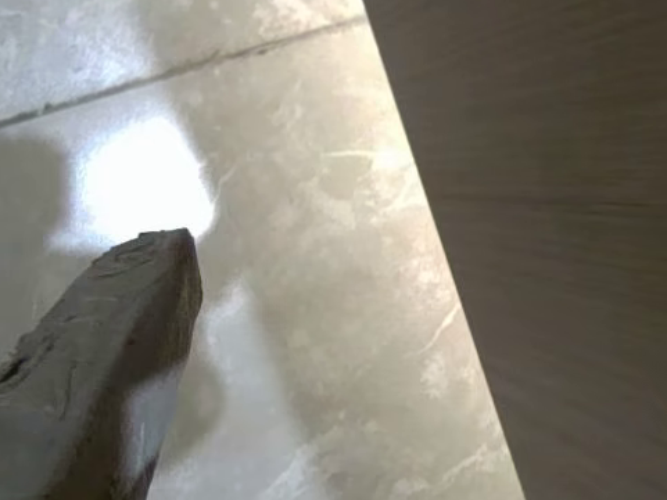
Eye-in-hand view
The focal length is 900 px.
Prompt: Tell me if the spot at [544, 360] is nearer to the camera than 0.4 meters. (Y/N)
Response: Y.

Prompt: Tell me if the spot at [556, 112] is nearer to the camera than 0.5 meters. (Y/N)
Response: Y.

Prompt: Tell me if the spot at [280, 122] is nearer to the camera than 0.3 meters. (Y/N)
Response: N.

